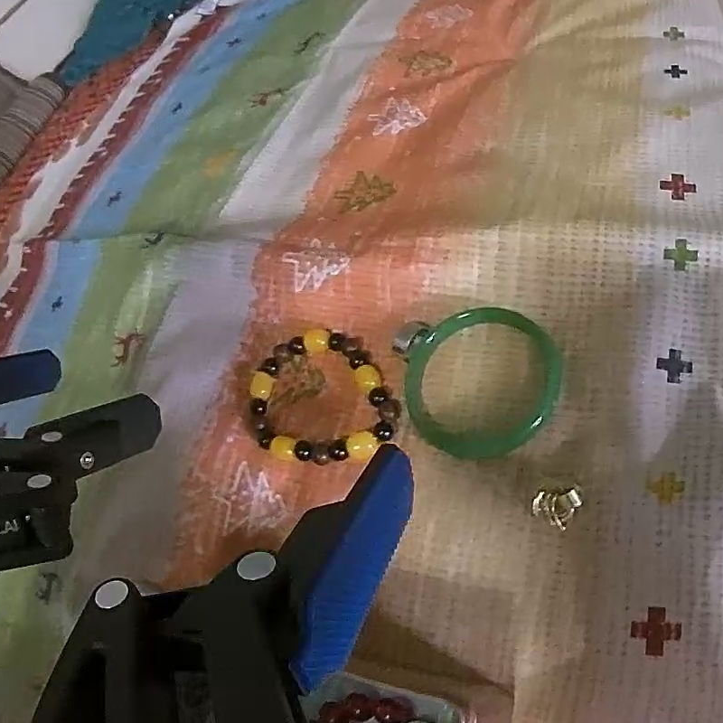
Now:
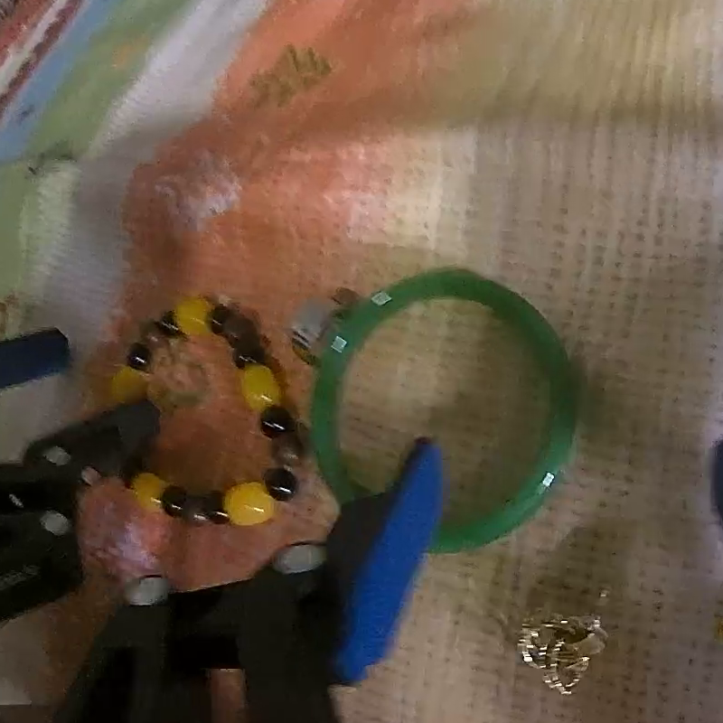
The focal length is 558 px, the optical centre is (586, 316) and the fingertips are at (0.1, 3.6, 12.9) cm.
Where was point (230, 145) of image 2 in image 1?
[332, 235]
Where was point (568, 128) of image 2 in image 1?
[550, 227]
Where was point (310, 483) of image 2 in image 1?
[402, 430]
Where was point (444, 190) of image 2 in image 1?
[480, 263]
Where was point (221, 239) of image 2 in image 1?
[334, 292]
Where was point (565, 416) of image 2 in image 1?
[554, 380]
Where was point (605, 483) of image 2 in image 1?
[579, 414]
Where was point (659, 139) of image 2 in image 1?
[600, 230]
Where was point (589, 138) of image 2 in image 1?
[562, 232]
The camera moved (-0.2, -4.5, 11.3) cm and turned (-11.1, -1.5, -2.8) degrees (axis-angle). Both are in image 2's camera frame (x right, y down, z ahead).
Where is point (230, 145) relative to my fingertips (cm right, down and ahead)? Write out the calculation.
Match in image 1: (332, 235)
Lens distortion: too large to triangulate
Estimated depth ≈ 16.7 cm
Right of the camera ≈ -13.1 cm
Down from the camera ≈ -6.3 cm
Offset = (right, down, depth) - fingertips = (-13.1, -6.3, 16.7) - (0.1, 3.6, 12.9) = (-13.2, -9.9, 3.8) cm
Would closing now pinch that exact spot? no
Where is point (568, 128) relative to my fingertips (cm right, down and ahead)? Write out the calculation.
Match in image 1: (550, 227)
Lens distortion: too large to triangulate
Estimated depth ≈ 15.1 cm
Right of the camera ≈ -0.5 cm
Down from the camera ≈ -5.3 cm
Offset = (right, down, depth) - fingertips = (-0.5, -5.3, 15.1) - (0.1, 3.6, 12.9) = (-0.6, -8.9, 2.2) cm
Would closing now pinch that exact spot? no
